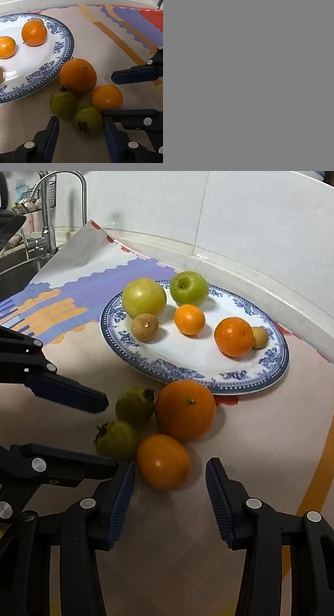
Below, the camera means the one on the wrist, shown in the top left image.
The 3D distance between the patterned mat @ 104,42 and the spot at 5,44 comes to one hundred sixty-nine millimetres.
The range from the camera to the blue-rimmed white plate @ 48,73 is one hundred fifty-four millimetres.
Relative to the camera, the spot at 5,44 sits at a depth of one hundred fifty-five millimetres.
The range from the camera to the patterned mat @ 104,42 is two hundred thirty-eight millimetres.
The spot at 53,27 sits two hundred twenty-four millimetres from the camera.
The camera's distance to the spot at 162,104 comes out to one hundred seventy-one millimetres.
